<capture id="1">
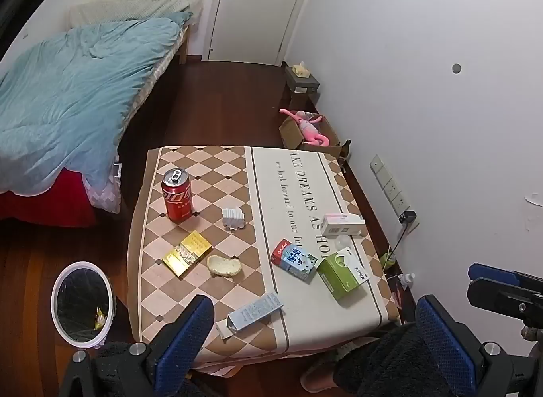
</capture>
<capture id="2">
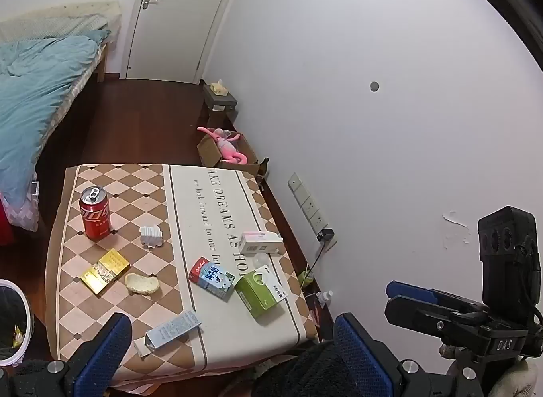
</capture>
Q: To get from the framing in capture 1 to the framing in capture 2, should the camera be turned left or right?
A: right
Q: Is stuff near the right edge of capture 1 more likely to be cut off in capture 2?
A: no
